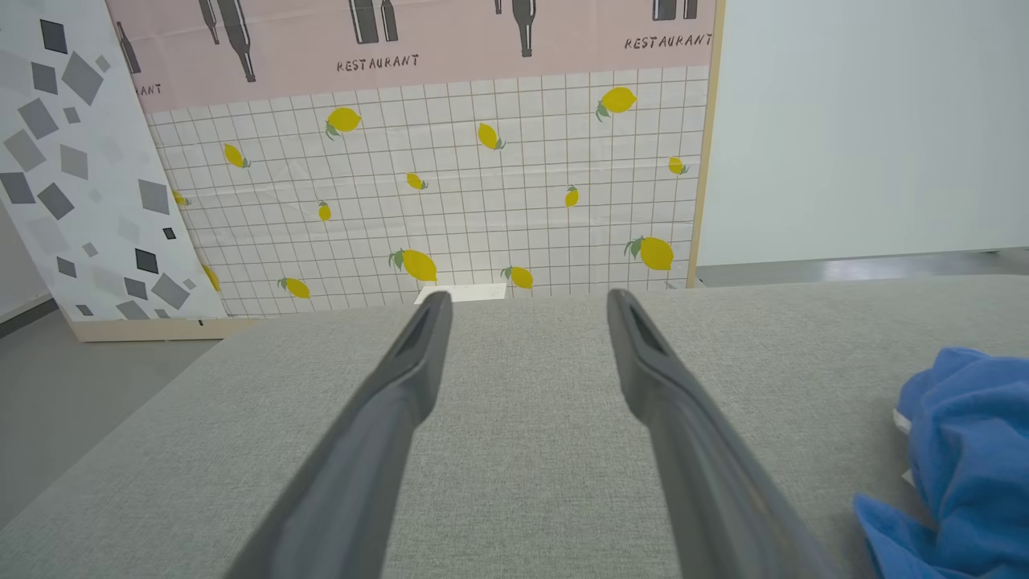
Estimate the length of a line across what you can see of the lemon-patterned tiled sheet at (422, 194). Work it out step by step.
Actual size ≈ 124.4 cm
Endpoints: (182, 210), (697, 176)
Size in pixels = √((697 - 182)² + (210 - 176)²) = 516 px
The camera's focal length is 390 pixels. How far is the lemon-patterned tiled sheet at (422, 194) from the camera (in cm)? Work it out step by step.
Depth = focal length × actual size / size in pixels = 390 × 124.4 / 516 = 94.0 cm
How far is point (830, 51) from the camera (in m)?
0.897
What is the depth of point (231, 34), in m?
0.783
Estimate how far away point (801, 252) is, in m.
1.111
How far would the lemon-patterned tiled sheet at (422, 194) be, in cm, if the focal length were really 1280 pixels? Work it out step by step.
Depth = focal length × actual size / size in pixels = 1280 × 124.4 / 516 = 308.6 cm
